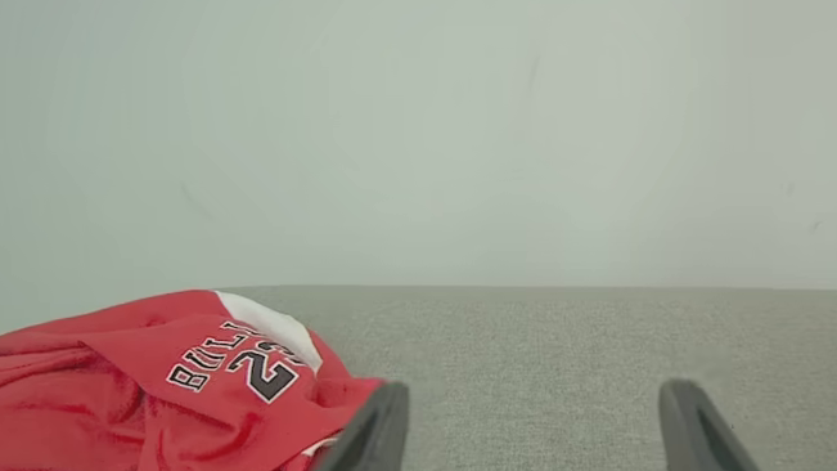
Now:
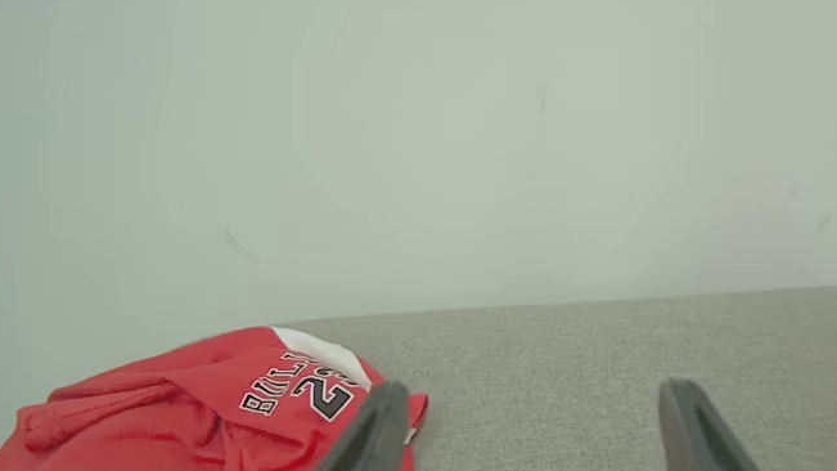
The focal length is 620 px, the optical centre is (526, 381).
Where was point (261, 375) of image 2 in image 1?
[195, 345]
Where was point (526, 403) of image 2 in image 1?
[495, 396]
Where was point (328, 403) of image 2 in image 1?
[268, 382]
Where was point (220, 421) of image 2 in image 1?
[143, 395]
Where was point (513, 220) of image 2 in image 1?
[495, 195]
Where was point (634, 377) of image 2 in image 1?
[615, 374]
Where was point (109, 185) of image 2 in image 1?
[55, 123]
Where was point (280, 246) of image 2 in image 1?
[241, 204]
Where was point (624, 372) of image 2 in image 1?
[604, 368]
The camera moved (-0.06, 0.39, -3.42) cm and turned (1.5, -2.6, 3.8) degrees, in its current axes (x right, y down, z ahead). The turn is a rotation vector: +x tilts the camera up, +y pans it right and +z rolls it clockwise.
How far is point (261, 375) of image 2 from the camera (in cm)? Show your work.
Same point in image 1: (195, 345)
Lens distortion: small
Without the rotation = (195, 345) rotated by (-1.5, 2.6, -3.8) degrees = (229, 382)
Shift in x = 229 - 261 = -32 px
Pixels from centre = 229 - 526 = -297 px
Depth = (focal length · move right - pixels from centre · move ahead) / shift = (620 · (-0.06) - (-297) · (-3.42)) / (-32) = (-37.2 - 1015.74) / (-32) = -1052.94 / (-32) = 32.9 cm
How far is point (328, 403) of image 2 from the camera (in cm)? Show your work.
Same point in image 1: (268, 382)
Lens distortion: small
Without the rotation = (268, 382) rotated by (-1.5, 2.6, -3.8) degrees = (301, 414)
Shift in x = 301 - 328 = -27 px
Pixels from centre = 301 - 526 = -225 px
Depth = (focal length · move right - pixels from centre · move ahead) / shift = (620 · (-0.06) - (-225) · (-3.42)) / (-27) = (-37.2 - 769.5) / (-27) = -806.7 / (-27) = 29.9 cm
